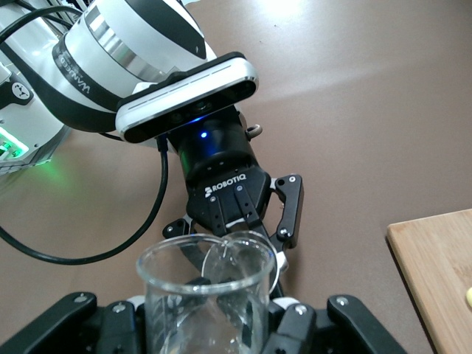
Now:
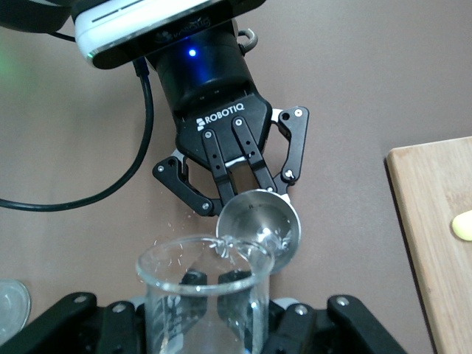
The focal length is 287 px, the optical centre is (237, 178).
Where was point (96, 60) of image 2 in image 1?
[126, 134]
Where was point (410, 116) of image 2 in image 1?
[405, 198]
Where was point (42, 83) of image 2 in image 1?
[88, 184]
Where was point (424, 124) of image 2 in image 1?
[420, 204]
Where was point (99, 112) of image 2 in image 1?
[128, 204]
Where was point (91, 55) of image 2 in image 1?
[123, 130]
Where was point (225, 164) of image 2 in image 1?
[225, 225]
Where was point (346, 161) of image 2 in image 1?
[348, 240]
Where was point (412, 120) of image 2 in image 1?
[408, 202]
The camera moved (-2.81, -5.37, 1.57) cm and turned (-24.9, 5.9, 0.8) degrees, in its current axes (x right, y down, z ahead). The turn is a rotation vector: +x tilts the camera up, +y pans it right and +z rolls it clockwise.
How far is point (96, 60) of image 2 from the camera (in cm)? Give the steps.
In image 1: (126, 134)
Lens distortion: small
Corrected for the turn = (126, 134) rotated by (24.9, -5.9, -0.8) degrees = (63, -17)
Parallax in y = -17 − 60 = -77 px
Pixels from centre = -17 − 178 = -195 px
Depth = (focal length × move down − pixels from centre × move ahead) / parallax = (287 × (-5.37) − (-195) × 1.57) / (-77) = (-1541.19 − (-306.15)) / (-77) = -1235.04 / (-77) = 16.0 cm
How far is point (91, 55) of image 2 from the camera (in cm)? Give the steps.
In image 1: (123, 130)
Lens distortion: small
Corrected for the turn = (123, 130) rotated by (24.9, -5.9, -0.8) degrees = (57, -24)
Parallax in y = -24 − 55 = -79 px
Pixels from centre = -24 − 178 = -202 px
Depth = (focal length × move down − pixels from centre × move ahead) / parallax = (287 × (-5.37) − (-202) × 1.57) / (-79) = (-1541.19 − (-317.14)) / (-79) = -1224.05 / (-79) = 15.5 cm
